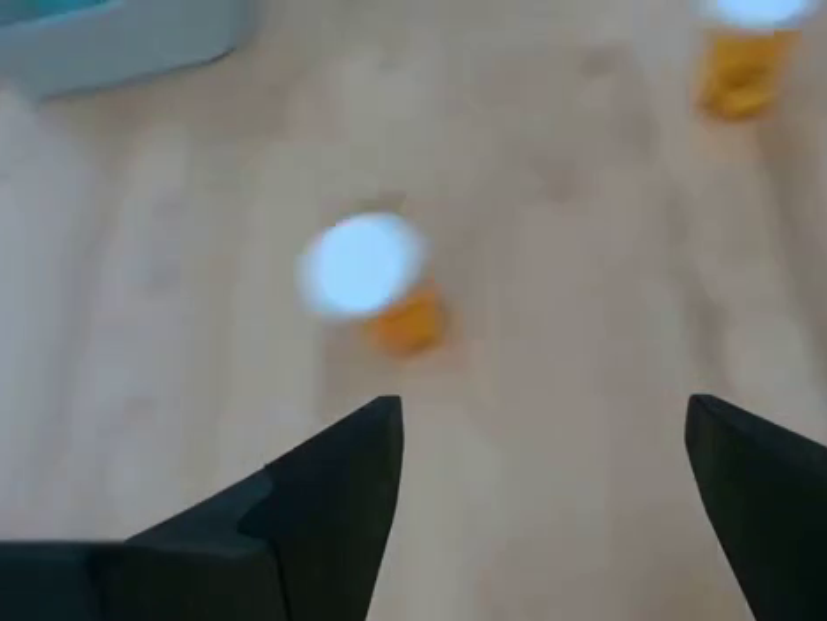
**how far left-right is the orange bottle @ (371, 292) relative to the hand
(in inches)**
2.3 left

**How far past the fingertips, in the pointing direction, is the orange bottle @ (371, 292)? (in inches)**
4.7

